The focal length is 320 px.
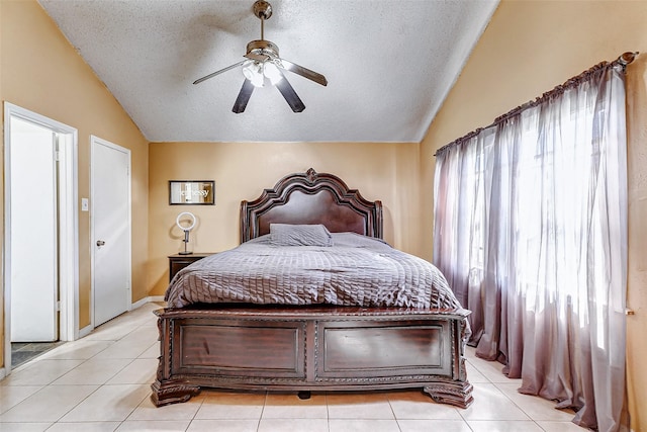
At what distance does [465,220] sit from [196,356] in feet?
8.62

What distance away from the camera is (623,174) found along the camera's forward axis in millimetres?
1615

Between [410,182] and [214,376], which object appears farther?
[410,182]

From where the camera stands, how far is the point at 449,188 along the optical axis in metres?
3.45

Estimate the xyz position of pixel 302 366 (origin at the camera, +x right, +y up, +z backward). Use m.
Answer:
(-0.13, -0.96, -2.01)

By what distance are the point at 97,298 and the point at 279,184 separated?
2473mm

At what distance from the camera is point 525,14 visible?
243 centimetres

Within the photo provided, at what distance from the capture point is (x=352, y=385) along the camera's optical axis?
2020mm

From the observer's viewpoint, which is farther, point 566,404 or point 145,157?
point 145,157

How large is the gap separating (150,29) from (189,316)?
269cm

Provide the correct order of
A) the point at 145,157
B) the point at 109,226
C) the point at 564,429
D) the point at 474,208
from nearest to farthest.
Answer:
1. the point at 564,429
2. the point at 474,208
3. the point at 109,226
4. the point at 145,157

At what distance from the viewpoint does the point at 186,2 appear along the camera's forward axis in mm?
2730

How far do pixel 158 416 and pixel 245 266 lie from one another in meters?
1.02

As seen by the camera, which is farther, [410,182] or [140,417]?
[410,182]

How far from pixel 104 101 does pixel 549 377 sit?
16.0 feet

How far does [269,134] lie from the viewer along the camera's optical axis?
14.3 ft

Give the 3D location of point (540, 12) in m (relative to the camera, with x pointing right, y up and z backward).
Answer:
(1.56, 1.46, -2.28)

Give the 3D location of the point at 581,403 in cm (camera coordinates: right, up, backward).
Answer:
(155, -112, -189)

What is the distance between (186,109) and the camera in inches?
155

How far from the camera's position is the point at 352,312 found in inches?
79.4

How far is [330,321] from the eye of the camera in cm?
201

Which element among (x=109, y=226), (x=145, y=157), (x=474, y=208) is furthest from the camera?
(x=145, y=157)

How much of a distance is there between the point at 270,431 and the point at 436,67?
3559 millimetres
